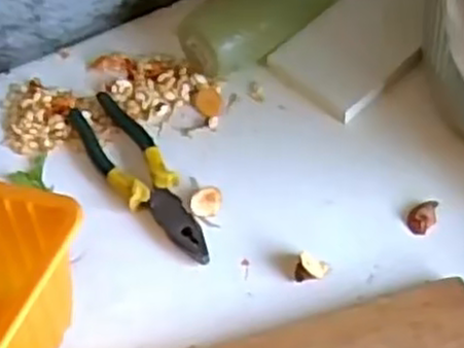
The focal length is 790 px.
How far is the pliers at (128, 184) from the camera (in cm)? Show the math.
Edge pixels: (79, 109), (193, 260)
True size across the view ≈ 16.6 cm
Apparent size = √((193 − 79)² + (260 − 109)²) = 189 px
Depth = focal length × true size ÷ apparent size = 790 × 16.6 ÷ 189 = 69.4 cm
